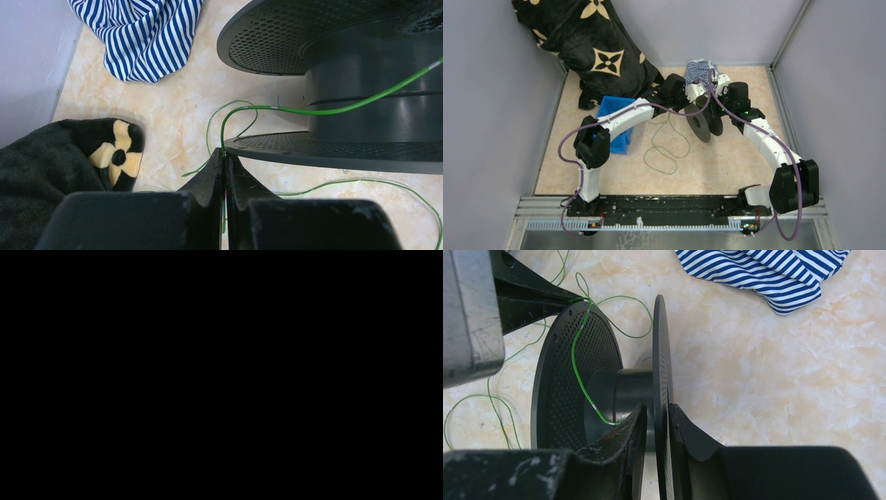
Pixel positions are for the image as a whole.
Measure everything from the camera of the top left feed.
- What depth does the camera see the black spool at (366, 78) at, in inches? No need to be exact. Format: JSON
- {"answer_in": 4}
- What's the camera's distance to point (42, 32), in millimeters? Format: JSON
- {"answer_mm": 356}
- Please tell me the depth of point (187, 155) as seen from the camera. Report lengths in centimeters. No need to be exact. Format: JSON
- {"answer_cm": 31}
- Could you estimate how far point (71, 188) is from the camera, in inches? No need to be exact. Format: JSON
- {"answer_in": 12}
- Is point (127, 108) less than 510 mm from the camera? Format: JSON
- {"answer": true}
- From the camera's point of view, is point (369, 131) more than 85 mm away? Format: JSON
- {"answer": true}
